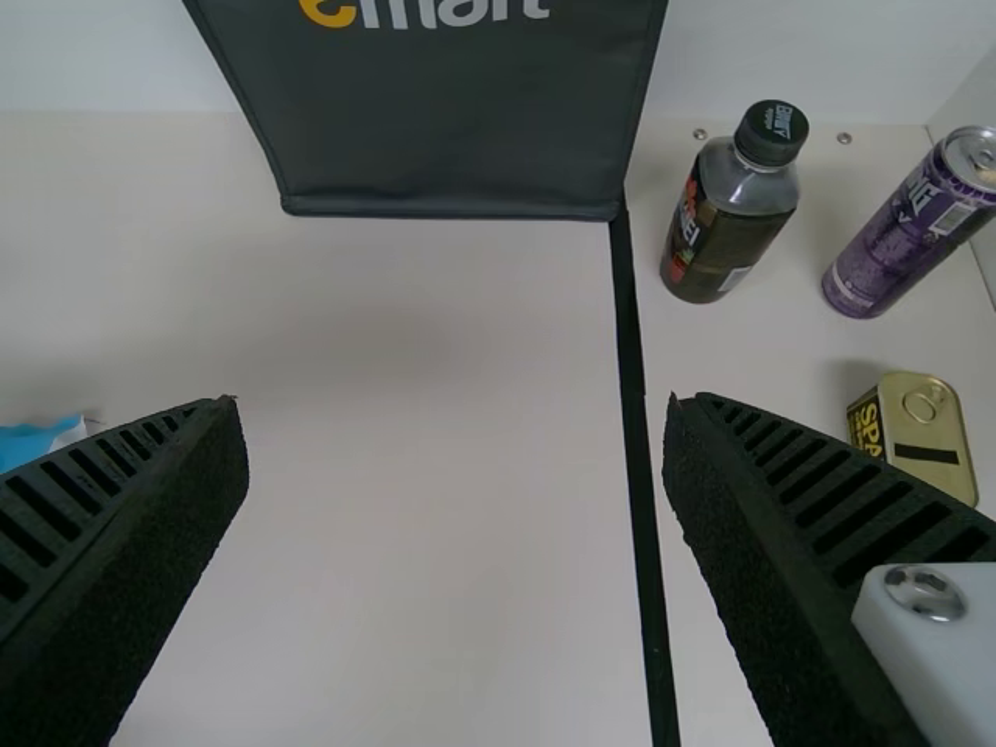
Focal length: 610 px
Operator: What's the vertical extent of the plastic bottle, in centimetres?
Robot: It stands 17.0 cm high.
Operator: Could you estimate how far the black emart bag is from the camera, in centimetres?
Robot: 44.1 cm.
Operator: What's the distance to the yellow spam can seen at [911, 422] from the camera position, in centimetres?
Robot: The yellow spam can seen at [911, 422] sits about 41.7 cm away.
